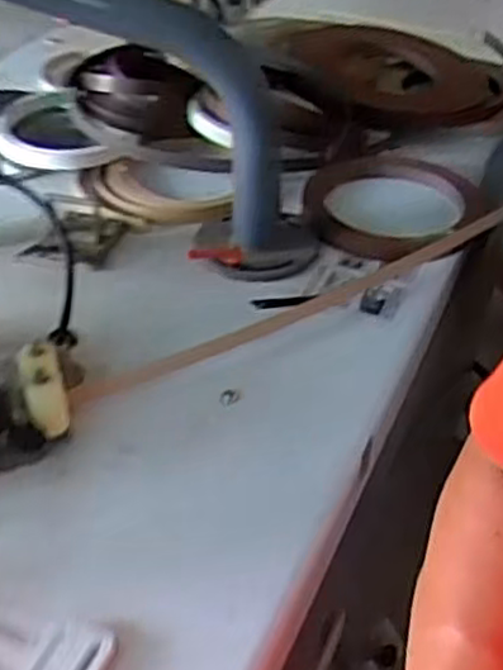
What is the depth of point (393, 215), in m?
1.160
